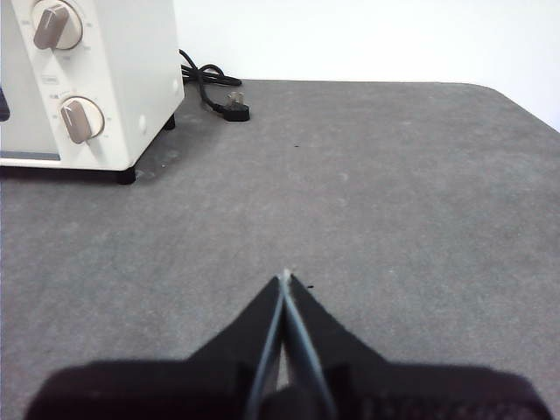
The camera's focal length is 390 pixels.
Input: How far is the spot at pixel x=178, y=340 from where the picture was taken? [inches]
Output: 9.9 in.
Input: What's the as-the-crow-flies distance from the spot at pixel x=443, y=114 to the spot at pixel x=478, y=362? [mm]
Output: 450 mm.
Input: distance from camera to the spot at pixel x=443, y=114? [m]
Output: 0.606 m.
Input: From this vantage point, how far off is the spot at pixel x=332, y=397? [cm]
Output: 6.8 cm.
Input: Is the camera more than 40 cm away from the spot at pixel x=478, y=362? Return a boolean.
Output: False
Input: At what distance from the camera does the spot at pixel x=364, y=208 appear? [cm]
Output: 38.4 cm.
